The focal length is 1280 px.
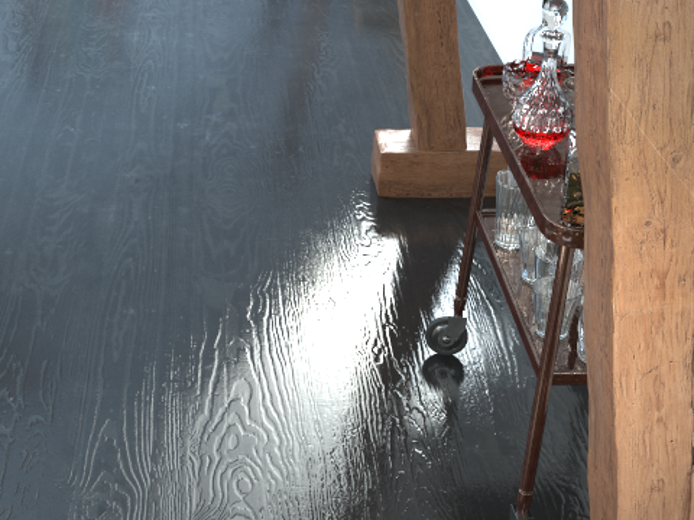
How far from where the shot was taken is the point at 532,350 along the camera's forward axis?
2388mm

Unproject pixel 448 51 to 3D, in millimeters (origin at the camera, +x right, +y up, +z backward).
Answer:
(287, 591, -3625)

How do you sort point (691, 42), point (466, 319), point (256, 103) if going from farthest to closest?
point (256, 103), point (466, 319), point (691, 42)

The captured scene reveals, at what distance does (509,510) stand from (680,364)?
107 cm

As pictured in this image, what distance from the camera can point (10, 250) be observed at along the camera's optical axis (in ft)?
11.3

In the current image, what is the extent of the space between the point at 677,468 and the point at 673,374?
6.0 inches

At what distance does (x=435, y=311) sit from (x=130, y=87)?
174 cm

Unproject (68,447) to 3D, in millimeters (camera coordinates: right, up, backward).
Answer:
(-594, -399, -2726)

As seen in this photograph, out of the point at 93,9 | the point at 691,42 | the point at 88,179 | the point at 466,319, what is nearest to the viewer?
the point at 691,42

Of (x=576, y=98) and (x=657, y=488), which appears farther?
(x=657, y=488)

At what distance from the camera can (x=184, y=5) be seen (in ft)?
17.4

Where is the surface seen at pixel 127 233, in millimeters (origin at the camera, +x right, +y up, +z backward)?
(-612, 75, -3562)

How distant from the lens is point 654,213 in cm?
151

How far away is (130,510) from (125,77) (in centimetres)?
236

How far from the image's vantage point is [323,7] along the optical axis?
17.5 feet

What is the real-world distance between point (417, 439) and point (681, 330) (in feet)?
4.19

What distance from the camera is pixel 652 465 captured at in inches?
66.9

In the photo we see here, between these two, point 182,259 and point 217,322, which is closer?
point 217,322

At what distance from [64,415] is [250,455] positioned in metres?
0.44

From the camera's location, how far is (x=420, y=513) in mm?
2596

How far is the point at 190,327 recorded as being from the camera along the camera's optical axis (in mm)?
3158

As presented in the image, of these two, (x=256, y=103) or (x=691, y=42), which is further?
(x=256, y=103)

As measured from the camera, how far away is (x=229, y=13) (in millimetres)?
5233
